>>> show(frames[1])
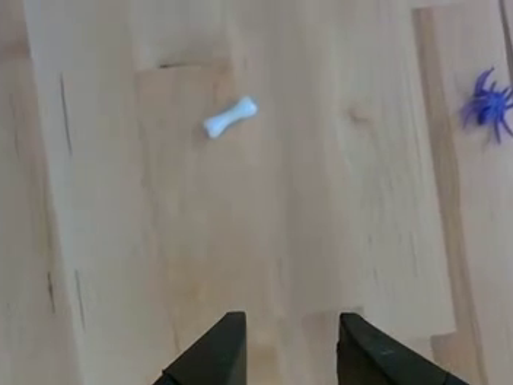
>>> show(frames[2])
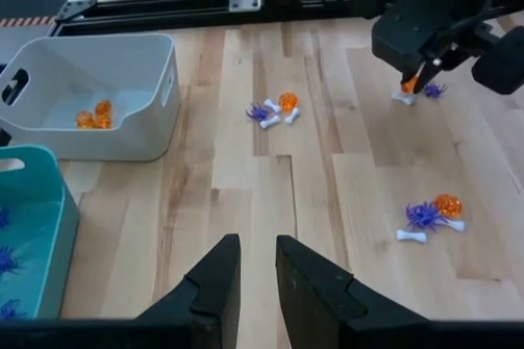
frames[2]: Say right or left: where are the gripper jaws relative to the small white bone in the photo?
left
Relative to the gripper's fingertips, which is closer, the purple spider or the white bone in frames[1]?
white bone
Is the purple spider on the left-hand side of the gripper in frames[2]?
No
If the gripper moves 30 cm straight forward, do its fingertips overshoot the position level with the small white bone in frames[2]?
Yes
